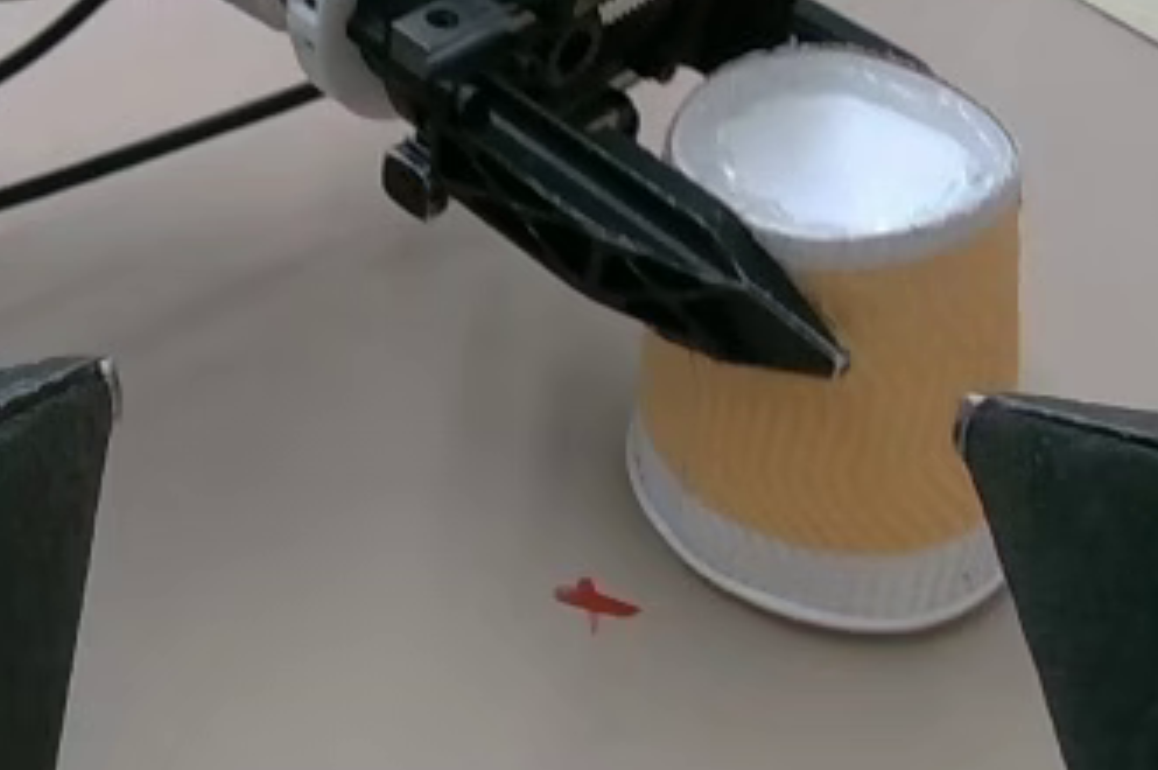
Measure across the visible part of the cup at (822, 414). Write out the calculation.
True span ≈ 10.2 cm
Edges: (803, 622), (856, 54)
Span in pixels = sqrt((856 - 803)^2 + (622 - 54)^2) = 570 px
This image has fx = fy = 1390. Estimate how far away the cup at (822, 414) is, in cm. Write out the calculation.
Depth = focal length * true span / span in pixels = 1390 * 10.2 / 570 = 24.9 cm
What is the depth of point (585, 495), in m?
0.285
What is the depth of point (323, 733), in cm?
25.4
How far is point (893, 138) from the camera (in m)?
0.229
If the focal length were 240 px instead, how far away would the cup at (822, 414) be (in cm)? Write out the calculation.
Depth = focal length * true span / span in pixels = 240 * 10.2 / 570 = 4.3 cm
